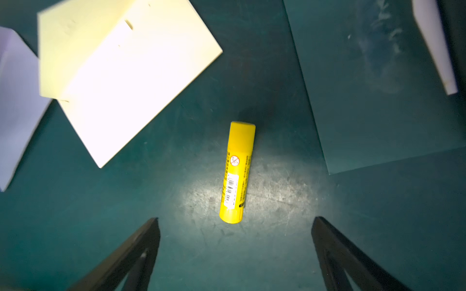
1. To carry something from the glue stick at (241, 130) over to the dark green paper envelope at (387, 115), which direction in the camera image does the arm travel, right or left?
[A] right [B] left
A
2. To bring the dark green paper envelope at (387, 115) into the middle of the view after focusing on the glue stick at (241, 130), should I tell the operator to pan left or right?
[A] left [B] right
B
